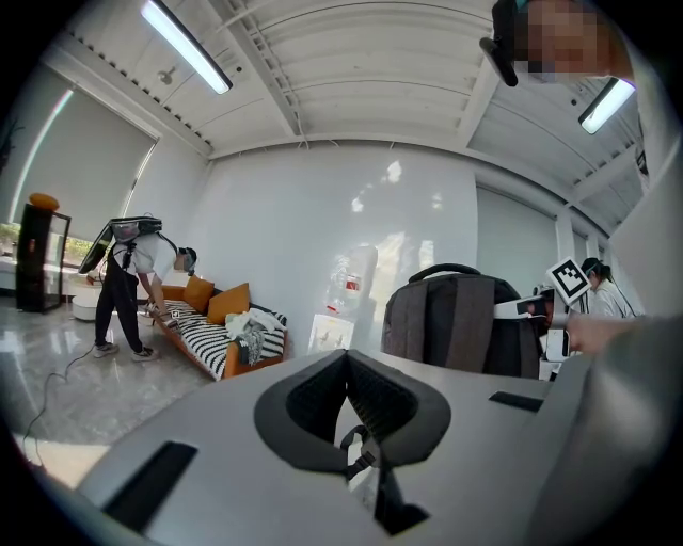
How far away does the point at (319,290) sit from the point where this was shot? Use cm.
The point at (319,290) sits about 146 centimetres away.
Distance of the point at (332,287) from the lens? Use cm.
About 118 centimetres.
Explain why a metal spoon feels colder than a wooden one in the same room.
Metal conducts heat away from your hand faster than wood does, so it feels colder even at the same temperature.
camera to the point at (360,384) distance pls
Use cm.
Approximately 8 centimetres.
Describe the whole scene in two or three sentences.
A wide fisheye view shows a bright room with white walls, a glossy grey floor and strip lights on the ceiling. On the left, a person wearing a backpack-like rig bends over a striped sofa with orange cushions, while a dark backpack stands just beyond the gripper. Other people are partly visible on the right, near a black-and-white square marker.
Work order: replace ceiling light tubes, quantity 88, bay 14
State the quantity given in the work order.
88
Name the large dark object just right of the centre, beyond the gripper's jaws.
A backpack
Estimate how far from the lens the striped sofa at (219,335) is. Use cm.
It's 114 centimetres away.
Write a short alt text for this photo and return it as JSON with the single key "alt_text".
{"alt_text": "Fisheye view from a gripper in a bright white room, with a dark backpack in front and a person bending over a sofa on the left."}
